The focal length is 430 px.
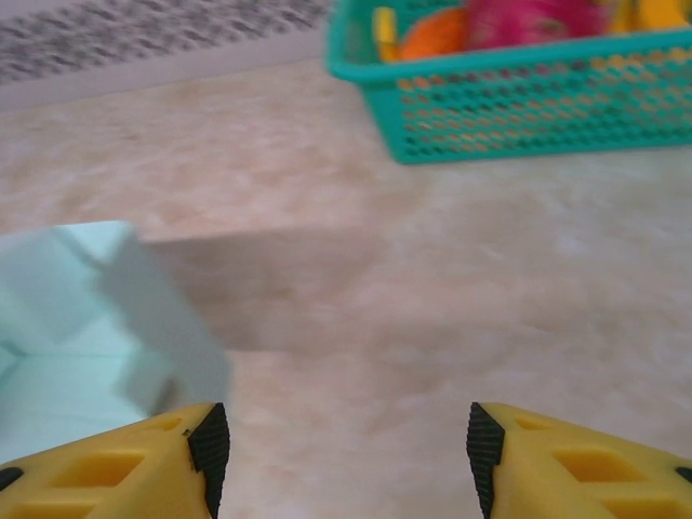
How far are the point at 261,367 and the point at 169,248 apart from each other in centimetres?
14.7

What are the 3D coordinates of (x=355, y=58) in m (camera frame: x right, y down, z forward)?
(0.007, -0.152, 0.313)

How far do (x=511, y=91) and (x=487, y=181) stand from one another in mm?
75

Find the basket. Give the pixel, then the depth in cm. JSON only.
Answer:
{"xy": [520, 108], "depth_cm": 28.9}

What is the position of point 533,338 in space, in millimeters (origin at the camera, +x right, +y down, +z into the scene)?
(109, 44, 247)

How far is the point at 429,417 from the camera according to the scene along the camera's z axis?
0.230 m

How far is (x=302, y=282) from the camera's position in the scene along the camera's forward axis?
0.999ft

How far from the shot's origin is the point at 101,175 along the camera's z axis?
43.9 centimetres

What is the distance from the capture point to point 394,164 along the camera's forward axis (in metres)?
0.365

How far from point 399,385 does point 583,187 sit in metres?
0.202

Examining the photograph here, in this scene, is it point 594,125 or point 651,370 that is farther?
point 594,125

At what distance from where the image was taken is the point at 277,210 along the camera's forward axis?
357 millimetres

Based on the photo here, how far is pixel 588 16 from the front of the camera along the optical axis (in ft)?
1.009

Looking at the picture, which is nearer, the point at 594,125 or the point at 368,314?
the point at 368,314

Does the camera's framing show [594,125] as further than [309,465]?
Yes

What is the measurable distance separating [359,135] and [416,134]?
0.090m

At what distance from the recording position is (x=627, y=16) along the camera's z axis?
0.332m

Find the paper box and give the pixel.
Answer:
[87, 324]

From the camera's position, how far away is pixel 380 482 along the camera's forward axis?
215mm
